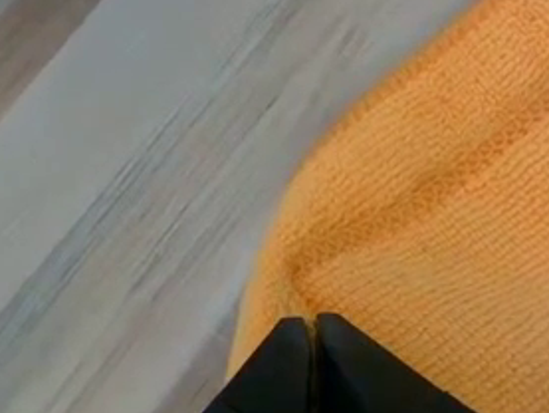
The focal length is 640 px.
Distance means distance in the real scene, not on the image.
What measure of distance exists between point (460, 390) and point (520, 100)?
6.4cm

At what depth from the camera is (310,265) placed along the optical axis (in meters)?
0.135

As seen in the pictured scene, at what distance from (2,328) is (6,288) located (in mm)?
11

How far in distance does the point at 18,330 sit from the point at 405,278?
4.06 inches

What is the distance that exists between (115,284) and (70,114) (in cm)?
5.3

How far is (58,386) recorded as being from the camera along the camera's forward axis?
0.161 meters

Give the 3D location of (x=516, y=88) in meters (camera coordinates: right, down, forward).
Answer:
(0.053, -0.026, 0.144)

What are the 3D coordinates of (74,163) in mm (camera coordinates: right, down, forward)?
(-56, -12, 178)

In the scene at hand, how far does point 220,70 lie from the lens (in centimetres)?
17.6

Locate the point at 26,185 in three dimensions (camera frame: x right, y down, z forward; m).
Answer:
(-0.070, -0.006, 0.179)

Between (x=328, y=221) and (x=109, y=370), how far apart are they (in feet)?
0.225

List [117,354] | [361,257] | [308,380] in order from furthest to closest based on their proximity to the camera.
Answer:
[117,354] > [361,257] > [308,380]

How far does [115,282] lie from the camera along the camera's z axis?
165 mm

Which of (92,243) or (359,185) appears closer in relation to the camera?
(359,185)

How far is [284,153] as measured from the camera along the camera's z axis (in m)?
0.165

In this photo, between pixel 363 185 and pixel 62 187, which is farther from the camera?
pixel 62 187

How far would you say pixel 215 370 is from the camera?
15.3cm

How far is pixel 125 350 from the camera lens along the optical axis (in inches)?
6.27

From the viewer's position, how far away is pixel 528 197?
0.134 metres

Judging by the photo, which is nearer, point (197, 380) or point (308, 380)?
point (308, 380)

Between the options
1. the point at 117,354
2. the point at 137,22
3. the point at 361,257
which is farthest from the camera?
the point at 137,22

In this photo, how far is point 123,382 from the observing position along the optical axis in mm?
157

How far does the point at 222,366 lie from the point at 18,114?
0.097m
